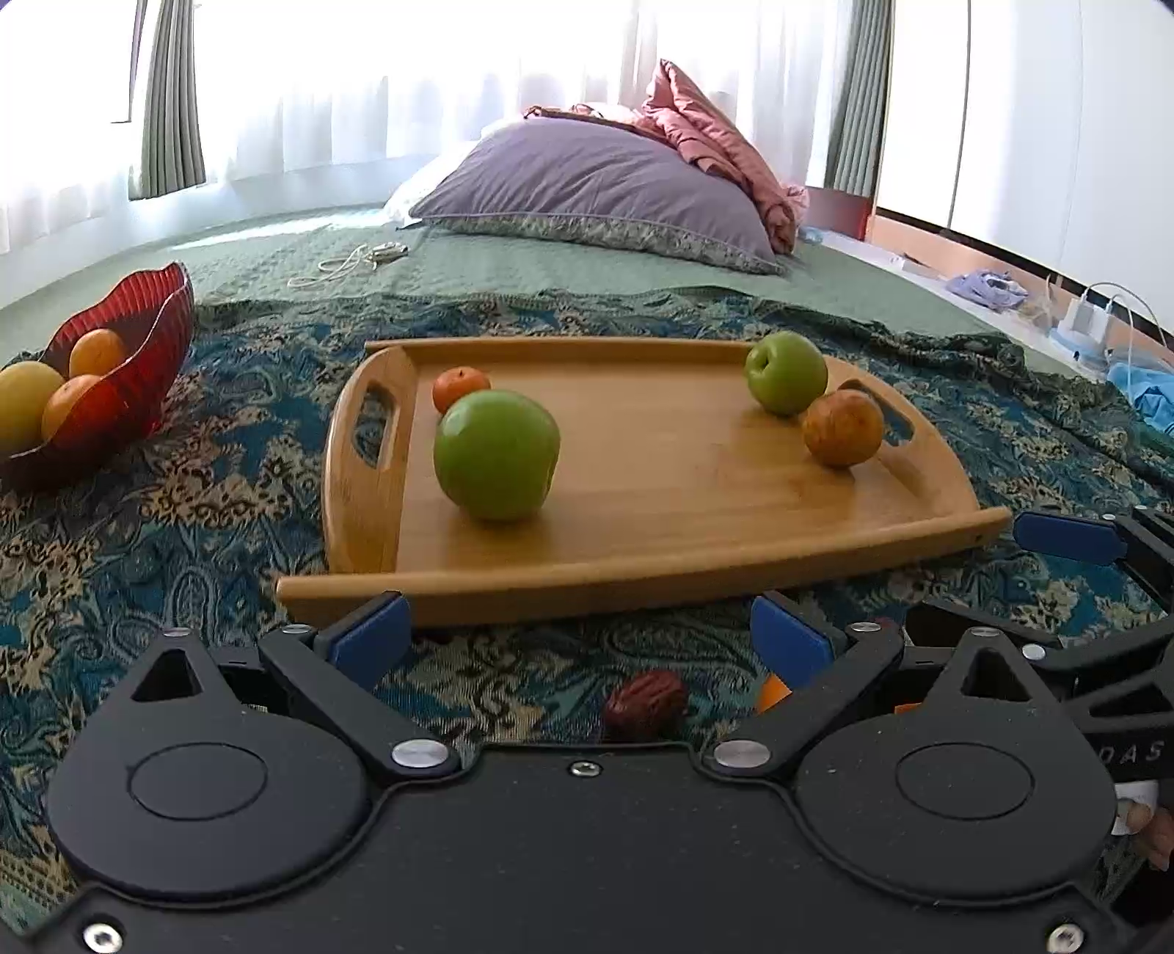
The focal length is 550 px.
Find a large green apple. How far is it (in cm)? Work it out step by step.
Location: (497, 456)
Endpoints: (486, 521), (505, 390)
Apparent size = √((505 - 486)² + (521 - 390)²) = 132 px
Real size ≈ 5.7 cm
Depth = focal length × real size / apparent size = 550 × 5.7 / 132 = 23.8 cm
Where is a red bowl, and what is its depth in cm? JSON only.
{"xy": [158, 323], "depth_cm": 25.4}
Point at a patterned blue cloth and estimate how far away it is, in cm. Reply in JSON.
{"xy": [183, 529], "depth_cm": 22.5}
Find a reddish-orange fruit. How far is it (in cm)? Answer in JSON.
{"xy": [843, 428], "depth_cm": 28.7}
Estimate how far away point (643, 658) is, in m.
0.197
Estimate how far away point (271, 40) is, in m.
1.031
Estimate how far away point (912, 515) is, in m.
0.277
